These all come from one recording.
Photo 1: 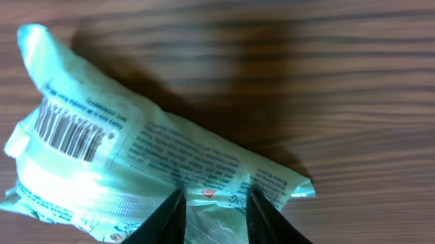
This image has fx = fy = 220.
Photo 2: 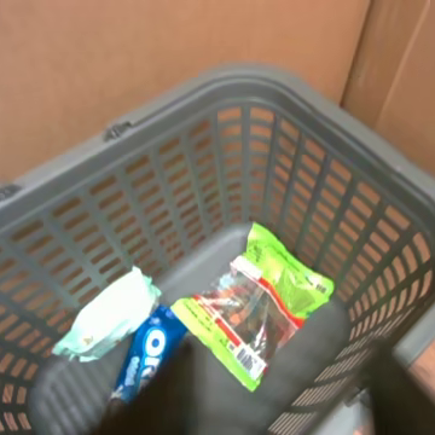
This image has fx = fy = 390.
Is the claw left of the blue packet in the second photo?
no
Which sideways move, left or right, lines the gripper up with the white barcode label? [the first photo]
left
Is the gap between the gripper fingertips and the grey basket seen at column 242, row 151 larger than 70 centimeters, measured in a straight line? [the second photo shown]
no
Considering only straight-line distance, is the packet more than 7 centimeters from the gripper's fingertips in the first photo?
no
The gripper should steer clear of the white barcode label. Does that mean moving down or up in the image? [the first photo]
down
